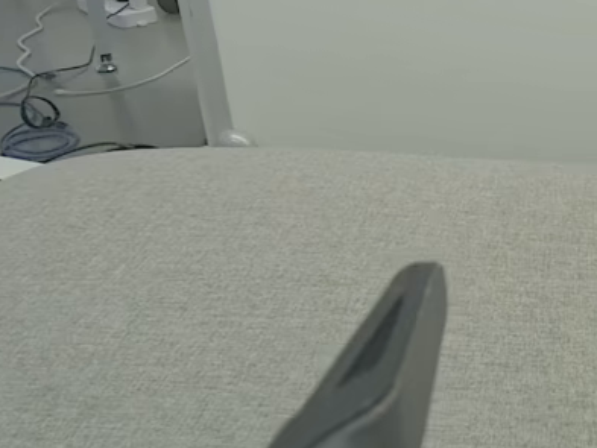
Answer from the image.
If I'm looking through this camera, how far away is point (321, 416) (centimeters)? 8.1 centimeters
If I'm looking through this camera, how far away is point (257, 281) (centimeters)? 36.4 centimeters
If I'm looking through this camera, how far away is point (532, 430) (centimeters)? 25.4 centimeters
If I'm looking through this camera, how far away is point (64, 249) (centimeters)? 42.4 centimeters
If I'm looking through this camera, how far away is point (274, 52) (centimeters)? 73.9 centimeters
